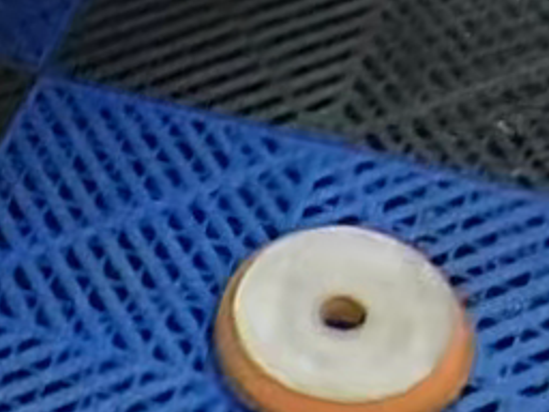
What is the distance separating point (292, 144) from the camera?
0.95m

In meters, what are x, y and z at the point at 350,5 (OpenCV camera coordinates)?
(0.052, -0.138, 1.029)

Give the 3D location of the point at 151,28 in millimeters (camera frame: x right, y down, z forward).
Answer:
(-84, -121, 1011)

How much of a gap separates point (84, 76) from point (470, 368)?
332 mm

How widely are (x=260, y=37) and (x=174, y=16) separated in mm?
63

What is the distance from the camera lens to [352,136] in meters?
0.96

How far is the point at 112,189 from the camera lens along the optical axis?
925mm

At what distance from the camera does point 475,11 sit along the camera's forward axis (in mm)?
1036

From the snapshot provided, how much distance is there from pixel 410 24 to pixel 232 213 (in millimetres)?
204

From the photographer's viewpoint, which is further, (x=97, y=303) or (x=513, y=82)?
(x=513, y=82)

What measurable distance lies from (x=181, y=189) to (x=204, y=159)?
32mm

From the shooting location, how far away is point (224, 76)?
3.265 feet

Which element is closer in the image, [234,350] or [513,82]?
[234,350]

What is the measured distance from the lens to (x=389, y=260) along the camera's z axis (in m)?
0.87

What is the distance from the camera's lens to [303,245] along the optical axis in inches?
33.79

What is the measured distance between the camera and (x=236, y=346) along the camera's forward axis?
2.661ft

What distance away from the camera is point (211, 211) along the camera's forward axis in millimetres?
918

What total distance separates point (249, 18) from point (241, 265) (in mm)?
217

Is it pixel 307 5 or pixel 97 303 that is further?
pixel 307 5

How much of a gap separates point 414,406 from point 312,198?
174 mm

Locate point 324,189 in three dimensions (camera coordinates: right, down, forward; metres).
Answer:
(0.031, -0.010, 0.935)
